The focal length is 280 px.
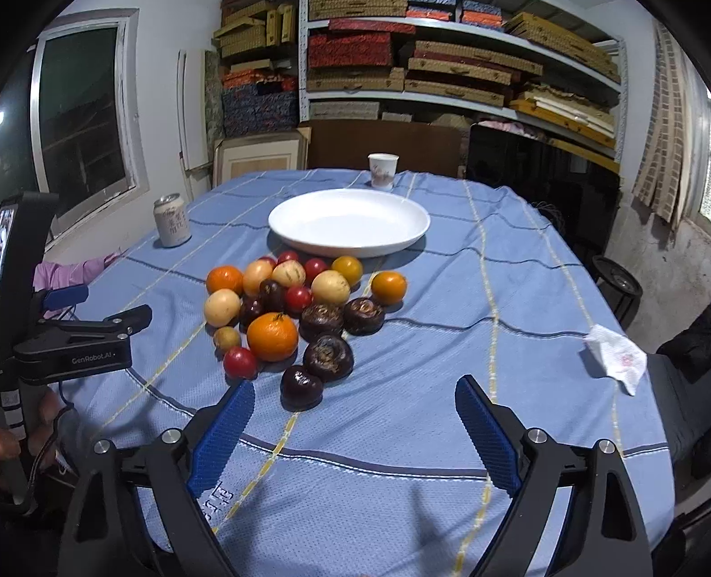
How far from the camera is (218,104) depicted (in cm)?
139.2

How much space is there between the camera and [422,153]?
1327 millimetres

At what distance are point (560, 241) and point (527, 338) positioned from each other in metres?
0.32

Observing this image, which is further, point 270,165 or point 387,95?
point 270,165

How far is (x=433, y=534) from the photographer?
0.12 m

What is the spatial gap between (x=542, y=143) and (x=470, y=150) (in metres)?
0.41

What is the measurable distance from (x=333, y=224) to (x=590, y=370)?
17.14 inches

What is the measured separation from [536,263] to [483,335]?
228mm

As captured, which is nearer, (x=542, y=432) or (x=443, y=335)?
(x=542, y=432)

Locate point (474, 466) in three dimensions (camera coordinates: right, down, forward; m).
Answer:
(0.084, 0.124, 0.153)

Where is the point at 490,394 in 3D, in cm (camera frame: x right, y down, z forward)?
(11.6, 9.0, 20.6)

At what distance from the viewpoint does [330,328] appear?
0.26 metres

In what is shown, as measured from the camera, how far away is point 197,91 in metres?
1.18

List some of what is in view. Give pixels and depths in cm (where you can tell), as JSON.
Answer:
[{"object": "dark purple fruit", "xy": [302, 386], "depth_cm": 19.5}, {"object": "crumpled tissue", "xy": [617, 357]}, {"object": "empty white plate", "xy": [350, 222], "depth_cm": 47.5}]

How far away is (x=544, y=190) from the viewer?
1161mm

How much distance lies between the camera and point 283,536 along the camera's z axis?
0.11 metres

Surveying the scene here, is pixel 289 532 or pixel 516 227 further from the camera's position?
pixel 516 227

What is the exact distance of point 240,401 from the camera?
9.5 cm
